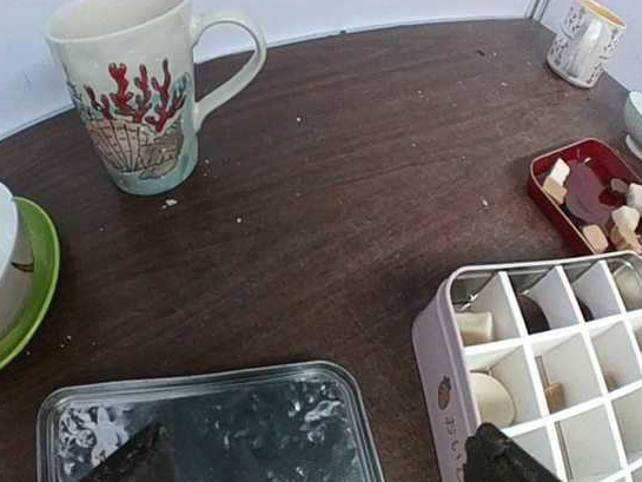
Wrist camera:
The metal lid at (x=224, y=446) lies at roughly 7.5 inches from the camera.
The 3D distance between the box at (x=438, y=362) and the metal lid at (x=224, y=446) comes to 4.9 inches.
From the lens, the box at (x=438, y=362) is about 7.9 inches away.
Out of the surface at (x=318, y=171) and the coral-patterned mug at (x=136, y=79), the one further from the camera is the surface at (x=318, y=171).
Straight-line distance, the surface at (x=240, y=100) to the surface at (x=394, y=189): 6.6 inches.
